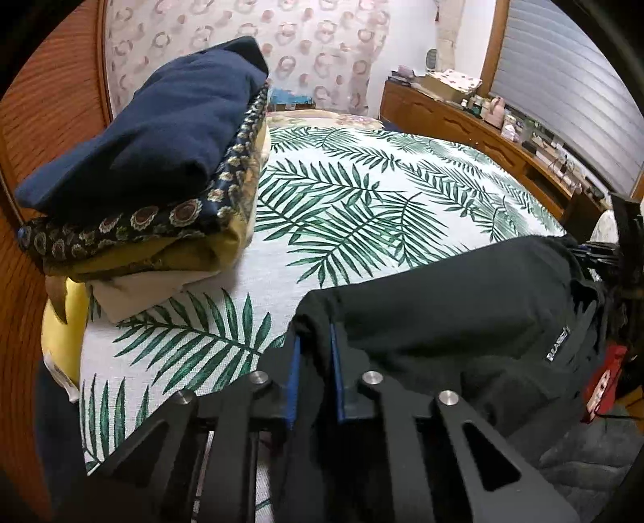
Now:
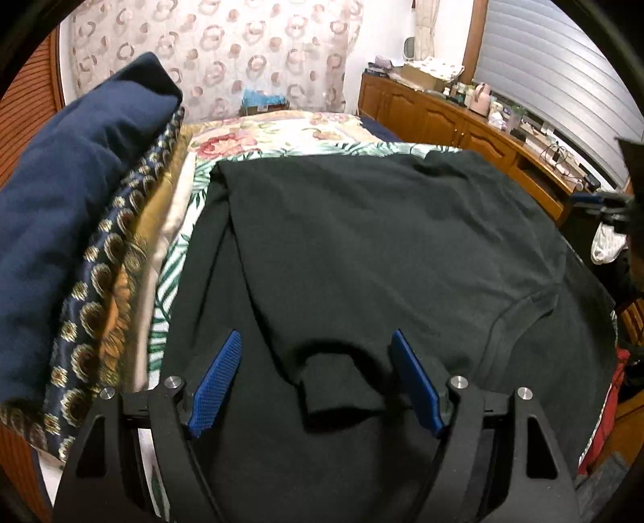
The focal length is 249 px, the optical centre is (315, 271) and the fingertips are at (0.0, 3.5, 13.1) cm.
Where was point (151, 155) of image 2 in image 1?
[257, 106]
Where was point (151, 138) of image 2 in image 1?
[254, 95]
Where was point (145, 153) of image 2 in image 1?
[252, 103]
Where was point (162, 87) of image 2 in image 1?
[257, 63]
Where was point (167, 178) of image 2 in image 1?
[262, 126]
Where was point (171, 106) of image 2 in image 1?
[263, 78]
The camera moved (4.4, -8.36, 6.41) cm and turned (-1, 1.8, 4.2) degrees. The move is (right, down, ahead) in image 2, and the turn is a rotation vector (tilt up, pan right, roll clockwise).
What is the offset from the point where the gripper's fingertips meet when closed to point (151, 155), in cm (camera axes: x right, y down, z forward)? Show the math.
In image 1: (257, 106)
Lens distortion: too large to triangulate
Depth by eye: about 14.5 cm
Right of the camera: about -12.5 cm
Down from the camera: about -8.9 cm
From the fingertips = (right, down, depth) - fingertips = (-12.5, -8.9, 14.5) - (0.0, 3.5, 13.1) = (-12.5, -12.4, 1.4) cm
Between the fingers? no
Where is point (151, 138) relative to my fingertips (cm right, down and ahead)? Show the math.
In image 1: (254, 95)
Lens distortion: too large to triangulate
Depth by eye: about 14.4 cm
Right of the camera: about -13.0 cm
Down from the camera: about -10.5 cm
From the fingertips = (right, down, depth) - fingertips = (-13.0, -10.5, 14.4) - (0.0, 3.5, 13.1) = (-13.0, -14.0, 1.3) cm
Between the fingers? no
